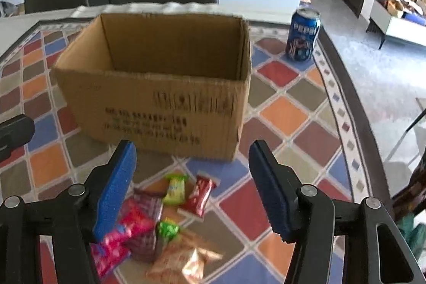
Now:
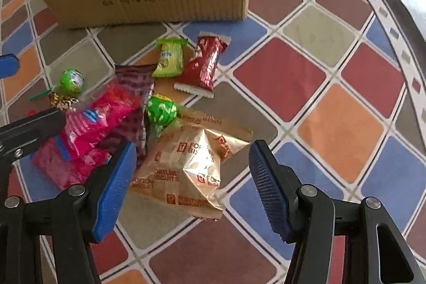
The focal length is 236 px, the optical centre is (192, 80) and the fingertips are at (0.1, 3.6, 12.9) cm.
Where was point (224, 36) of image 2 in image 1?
[216, 177]
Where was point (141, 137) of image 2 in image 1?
[152, 242]
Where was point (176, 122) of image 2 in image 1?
[177, 237]
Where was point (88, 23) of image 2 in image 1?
[110, 142]
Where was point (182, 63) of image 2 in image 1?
[184, 195]
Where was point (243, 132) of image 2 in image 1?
[220, 249]
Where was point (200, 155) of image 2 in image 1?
[192, 262]
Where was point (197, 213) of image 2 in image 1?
out of view
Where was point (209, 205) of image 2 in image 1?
out of view
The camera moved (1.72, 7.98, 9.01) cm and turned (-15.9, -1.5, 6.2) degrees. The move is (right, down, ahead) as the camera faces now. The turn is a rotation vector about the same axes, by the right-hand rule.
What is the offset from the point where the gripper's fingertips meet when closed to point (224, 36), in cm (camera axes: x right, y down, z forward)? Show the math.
Same point in image 1: (216, 177)
Lens distortion: too large to triangulate
Depth ≈ 21.4 cm
Right of the camera = (x - centre x) × depth / focal length = (224 - 192) × 21.4 / 236 = 2.9 cm
Down from the camera = (y - centre y) × depth / focal length = (36 - 80) × 21.4 / 236 = -4.0 cm
From the fingertips = (right, down, depth) - fingertips = (2.9, -4.0, 21.4) - (0.1, 3.6, 12.9) = (2.8, -7.6, 8.5) cm
Between the fingers? no
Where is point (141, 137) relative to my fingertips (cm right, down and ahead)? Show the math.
Same point in image 1: (152, 242)
Lens distortion: too large to triangulate
Depth ≈ 18.1 cm
Right of the camera ≈ -4.0 cm
Down from the camera ≈ 4.5 cm
From the fingertips = (right, down, depth) - fingertips = (-4.0, 4.5, 18.1) - (0.1, 3.6, 12.9) = (-4.1, 0.9, 5.2) cm
Between the fingers? no
